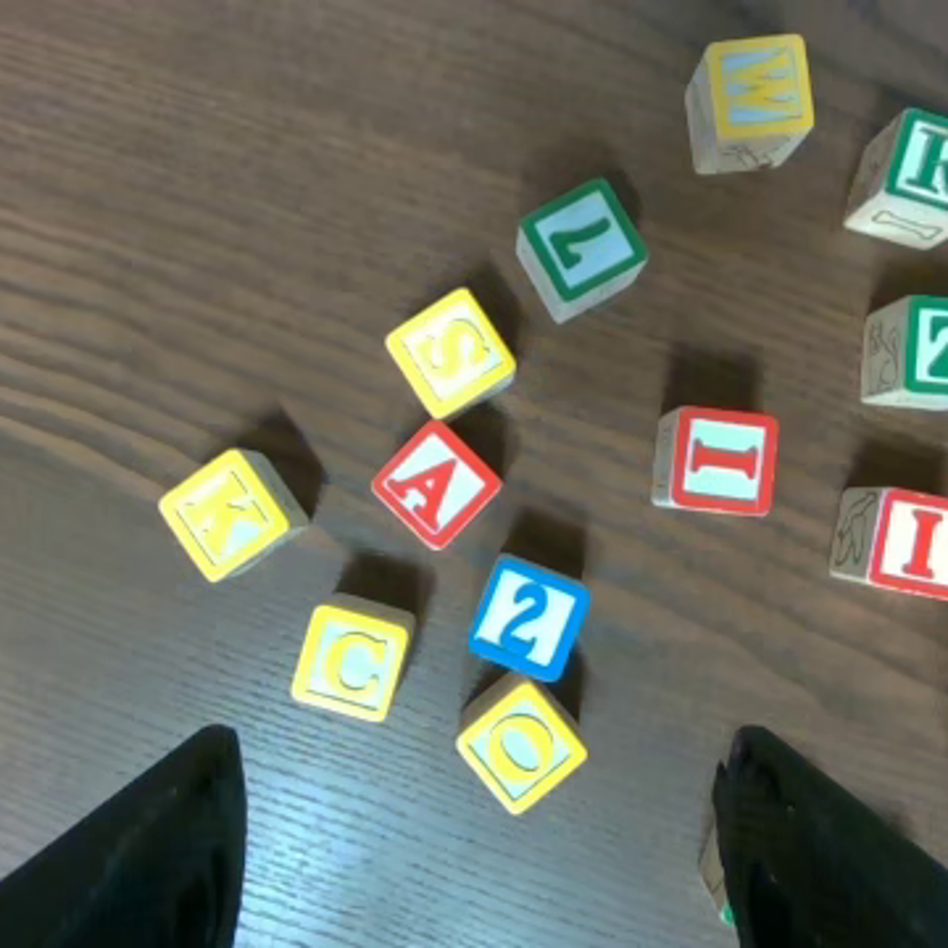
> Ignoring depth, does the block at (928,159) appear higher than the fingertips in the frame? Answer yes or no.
Yes
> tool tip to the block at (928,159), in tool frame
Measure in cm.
13.8 cm right, 4.5 cm up and 20.3 cm forward
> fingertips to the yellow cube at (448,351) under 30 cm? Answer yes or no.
Yes
